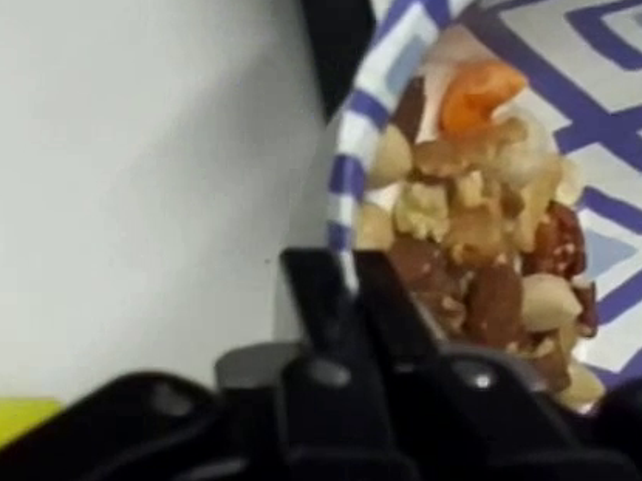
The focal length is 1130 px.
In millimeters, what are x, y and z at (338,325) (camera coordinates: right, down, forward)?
(2, 11, 145)

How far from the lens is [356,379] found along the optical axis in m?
0.13

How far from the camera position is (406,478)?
0.10m

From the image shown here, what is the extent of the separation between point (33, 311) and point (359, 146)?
0.786ft

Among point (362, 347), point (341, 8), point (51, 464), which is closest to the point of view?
point (51, 464)

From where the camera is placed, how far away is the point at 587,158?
0.23 m

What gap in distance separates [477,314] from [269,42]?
24.2 centimetres

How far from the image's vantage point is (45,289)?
0.38 meters

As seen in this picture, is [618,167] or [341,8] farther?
[341,8]

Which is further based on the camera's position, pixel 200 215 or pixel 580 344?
pixel 200 215

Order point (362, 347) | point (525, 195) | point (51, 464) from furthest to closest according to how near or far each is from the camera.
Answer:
point (525, 195) → point (362, 347) → point (51, 464)

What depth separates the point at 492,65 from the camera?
21.3cm

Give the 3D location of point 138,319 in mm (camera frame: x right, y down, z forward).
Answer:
(-66, 29, 406)

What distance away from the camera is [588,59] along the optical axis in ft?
0.71

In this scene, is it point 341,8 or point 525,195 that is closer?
point 525,195

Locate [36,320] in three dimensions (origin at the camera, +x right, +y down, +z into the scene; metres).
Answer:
(-0.097, 0.028, 0.379)

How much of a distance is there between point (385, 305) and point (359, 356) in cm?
1.6

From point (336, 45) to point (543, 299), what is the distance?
0.23 m

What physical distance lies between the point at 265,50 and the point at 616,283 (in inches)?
8.96

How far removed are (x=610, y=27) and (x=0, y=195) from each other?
0.718ft

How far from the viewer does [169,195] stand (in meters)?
0.41

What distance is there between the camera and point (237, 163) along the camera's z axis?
16.76 inches

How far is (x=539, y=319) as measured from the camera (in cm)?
21.1
